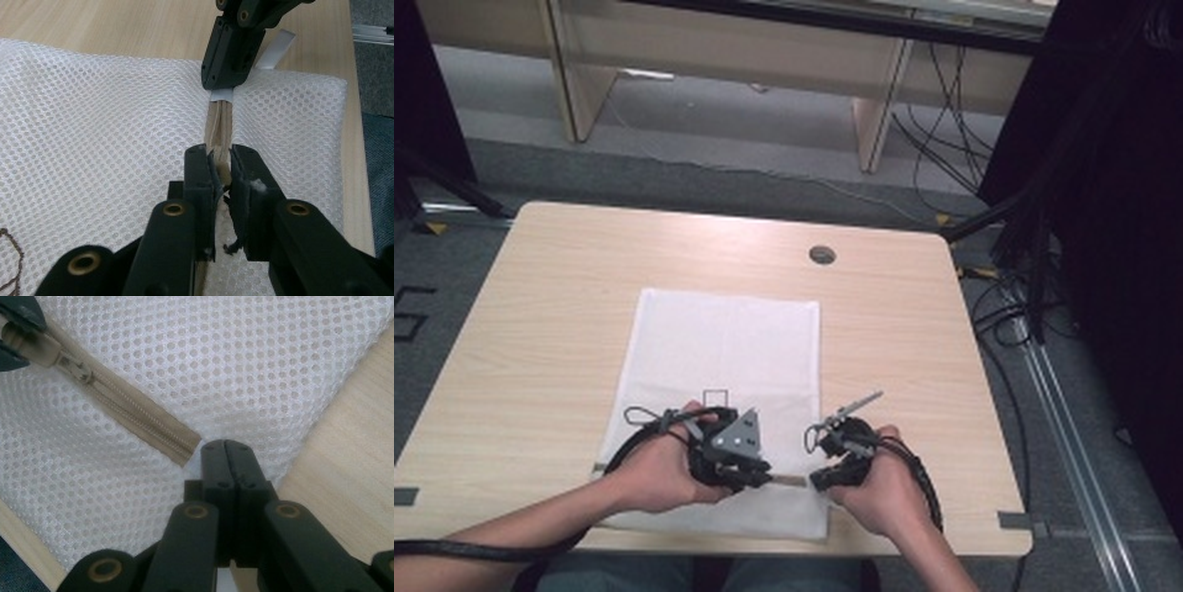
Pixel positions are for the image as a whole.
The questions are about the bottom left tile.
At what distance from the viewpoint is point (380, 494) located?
10.2 centimetres

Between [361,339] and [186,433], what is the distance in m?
0.071

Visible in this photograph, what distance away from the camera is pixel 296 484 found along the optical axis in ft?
0.349

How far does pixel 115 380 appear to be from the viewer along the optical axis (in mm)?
112

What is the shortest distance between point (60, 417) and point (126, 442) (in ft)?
0.094

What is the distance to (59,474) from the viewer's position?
114 millimetres

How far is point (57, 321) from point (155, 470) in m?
0.074

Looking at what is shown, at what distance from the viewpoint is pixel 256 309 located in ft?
0.362

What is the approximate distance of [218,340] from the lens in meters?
0.110

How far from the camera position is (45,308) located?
0.388 feet

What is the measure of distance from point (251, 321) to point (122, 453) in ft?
0.231

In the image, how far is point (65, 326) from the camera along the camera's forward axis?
117 mm

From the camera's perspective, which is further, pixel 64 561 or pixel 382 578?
pixel 64 561

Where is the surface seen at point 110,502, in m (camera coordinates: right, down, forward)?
(-0.033, 0.023, 0.111)

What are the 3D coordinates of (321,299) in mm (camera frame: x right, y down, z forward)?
(46, -54, 106)

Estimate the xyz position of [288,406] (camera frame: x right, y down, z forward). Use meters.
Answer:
(0.033, -0.013, 0.103)

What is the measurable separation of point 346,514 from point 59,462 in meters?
0.111

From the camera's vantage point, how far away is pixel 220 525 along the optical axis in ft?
0.208

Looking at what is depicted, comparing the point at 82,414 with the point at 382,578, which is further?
the point at 82,414

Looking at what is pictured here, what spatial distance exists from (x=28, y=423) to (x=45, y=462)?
1.7 centimetres
